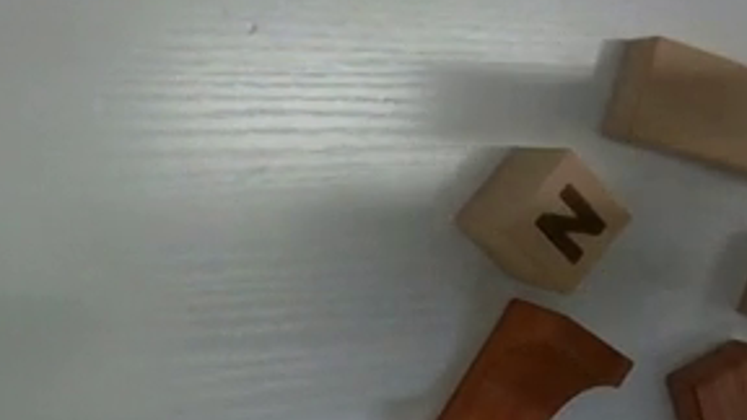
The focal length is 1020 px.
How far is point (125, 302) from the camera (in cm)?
28.6
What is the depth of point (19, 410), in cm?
28.4
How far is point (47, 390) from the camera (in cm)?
28.5
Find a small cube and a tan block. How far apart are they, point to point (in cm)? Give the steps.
Small cube: pixel (543, 216), depth ≈ 28.1 cm
Tan block: pixel (699, 105), depth ≈ 30.4 cm
Offset across the image ≈ 6.5 cm
Depth offset = 30.4 - 28.1 = 2.3 cm
Distance = sqrt(offset across the image^2 + depth offset^2) = sqrt(6.5^2 + 2.3^2) = 6.9 cm
